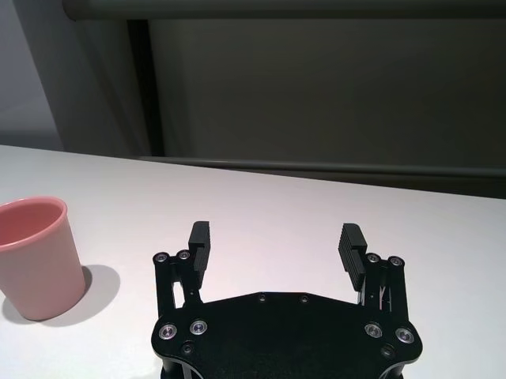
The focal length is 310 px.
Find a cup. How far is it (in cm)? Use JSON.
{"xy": [41, 272], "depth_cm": 22.1}
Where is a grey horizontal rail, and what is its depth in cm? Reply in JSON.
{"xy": [206, 12], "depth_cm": 60.3}
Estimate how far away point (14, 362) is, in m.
0.22
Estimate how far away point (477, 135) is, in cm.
84.0
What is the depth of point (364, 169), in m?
0.78
